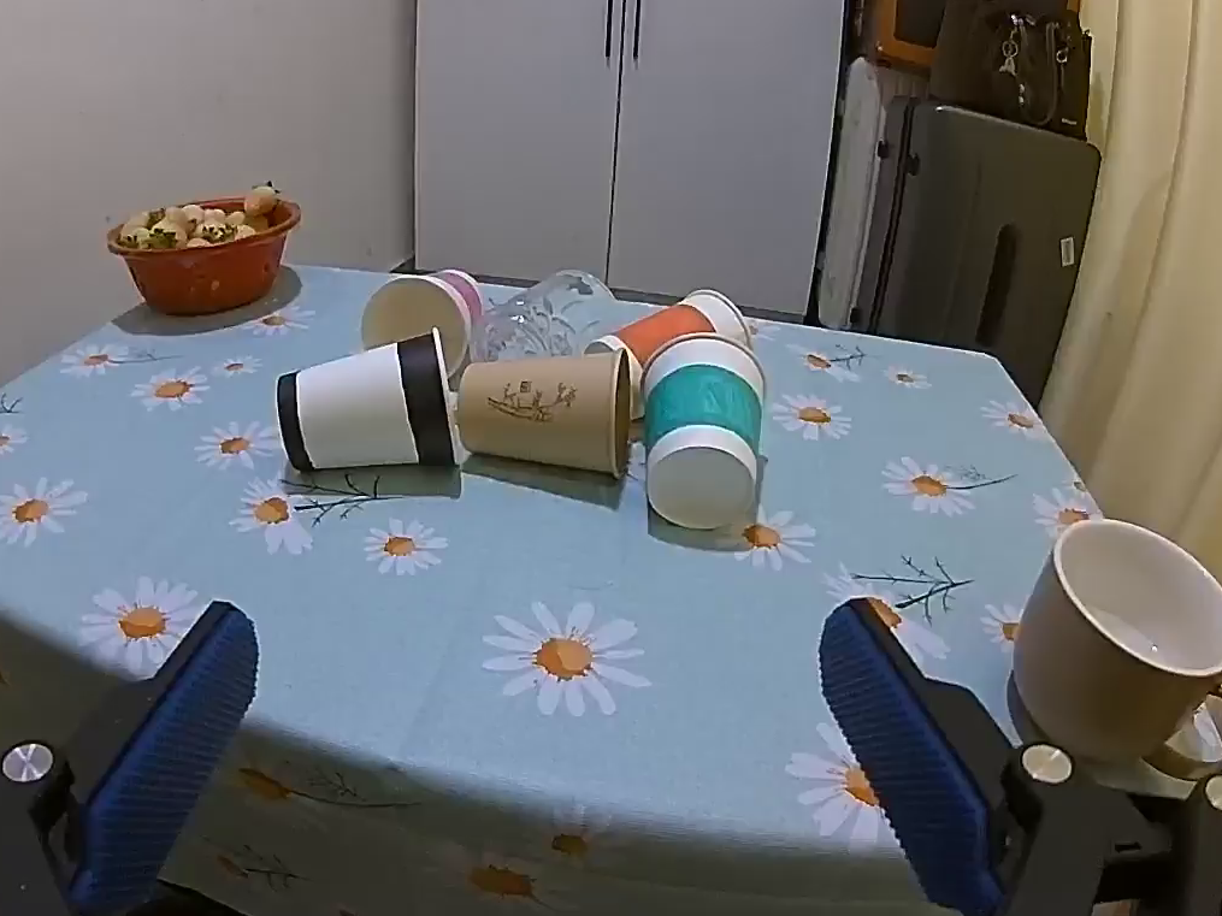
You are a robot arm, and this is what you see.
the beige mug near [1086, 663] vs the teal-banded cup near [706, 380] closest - the beige mug
